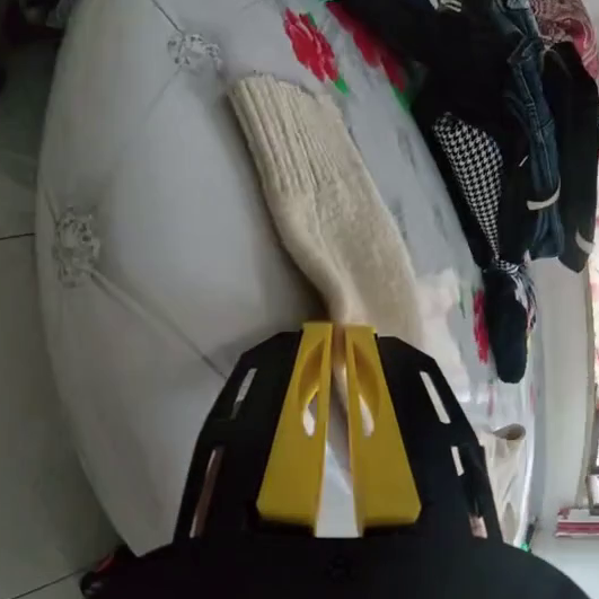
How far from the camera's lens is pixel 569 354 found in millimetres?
1463

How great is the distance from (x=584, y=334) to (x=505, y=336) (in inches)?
58.56

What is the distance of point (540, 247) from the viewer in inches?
18.77

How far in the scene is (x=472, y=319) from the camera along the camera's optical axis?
511 mm

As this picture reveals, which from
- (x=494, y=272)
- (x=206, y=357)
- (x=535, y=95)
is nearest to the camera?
(x=206, y=357)

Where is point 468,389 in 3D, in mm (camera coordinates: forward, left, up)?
(466, -281, -150)

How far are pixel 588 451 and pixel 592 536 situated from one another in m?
0.824

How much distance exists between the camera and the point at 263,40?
0.211 meters

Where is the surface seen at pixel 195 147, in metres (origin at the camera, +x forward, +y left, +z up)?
(0.167, 0.061, 0.086)

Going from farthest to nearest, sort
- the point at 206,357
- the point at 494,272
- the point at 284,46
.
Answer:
1. the point at 494,272
2. the point at 284,46
3. the point at 206,357

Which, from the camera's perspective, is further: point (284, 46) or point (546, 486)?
point (546, 486)

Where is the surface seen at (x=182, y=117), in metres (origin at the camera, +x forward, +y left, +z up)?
(0.163, 0.070, 0.104)

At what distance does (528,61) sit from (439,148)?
0.658ft

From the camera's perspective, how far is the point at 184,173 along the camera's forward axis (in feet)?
0.530

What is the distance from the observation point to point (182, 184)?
0.160 m

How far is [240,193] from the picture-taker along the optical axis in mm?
186

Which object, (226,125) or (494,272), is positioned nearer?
(226,125)

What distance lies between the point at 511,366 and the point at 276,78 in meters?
0.715

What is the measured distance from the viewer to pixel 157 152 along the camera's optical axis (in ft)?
0.497

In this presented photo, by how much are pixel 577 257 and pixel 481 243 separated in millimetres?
199

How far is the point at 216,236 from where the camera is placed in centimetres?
17.1

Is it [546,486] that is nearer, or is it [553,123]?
[553,123]

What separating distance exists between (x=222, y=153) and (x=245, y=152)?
2.0 centimetres
